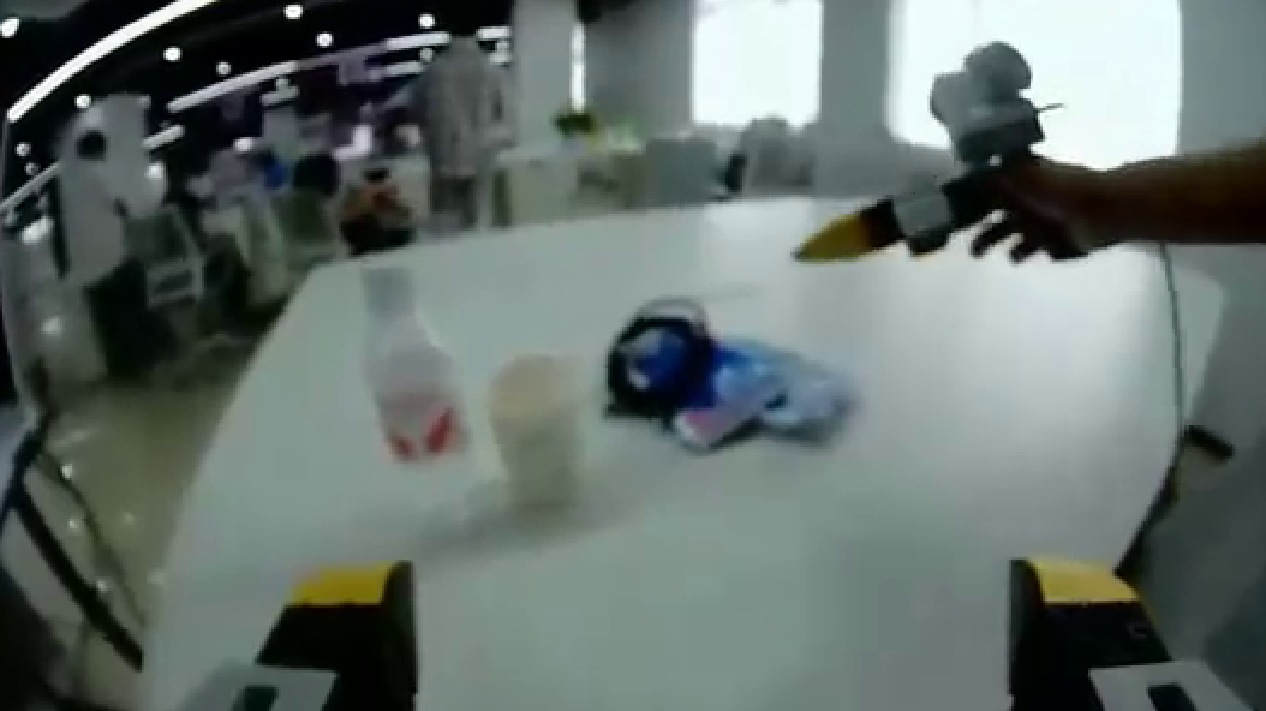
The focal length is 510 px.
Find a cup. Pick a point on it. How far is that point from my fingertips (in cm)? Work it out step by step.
Where the fingertips would meet: at (695, 552), depth ≈ 12.4 cm
Cup: at (532, 397), depth ≈ 30.8 cm
Ahead = object depth - fingertip depth = 30.8 - 12.4 = 18.4 cm
Right of the fingertips ≈ -10.6 cm
Down from the fingertips ≈ -2.4 cm
Straight-line distance = √(ahead² + right² + down²) = √(18.4² + (-10.6)² + (-2.4)²) = 21.4 cm
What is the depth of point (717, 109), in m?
4.136
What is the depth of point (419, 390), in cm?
25.4
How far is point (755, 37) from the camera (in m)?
3.516
